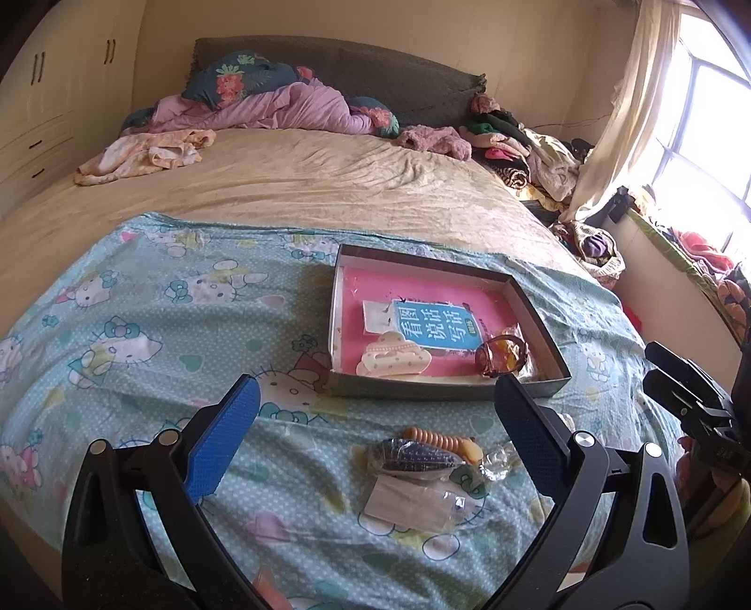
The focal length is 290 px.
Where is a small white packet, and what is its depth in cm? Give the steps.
Pixel: (378, 316)
Edges: (363, 317), (392, 315)
Apparent size = √((392 - 363)² + (317 - 315)²) = 29 px
Physical size ≈ 3.7 cm
Depth = focal length × physical size / apparent size = 290 × 3.7 / 29 = 37.0 cm
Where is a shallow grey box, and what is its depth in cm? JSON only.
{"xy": [451, 390], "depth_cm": 27.0}
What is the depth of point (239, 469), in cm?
18.9
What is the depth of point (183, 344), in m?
0.266
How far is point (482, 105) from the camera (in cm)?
161.7
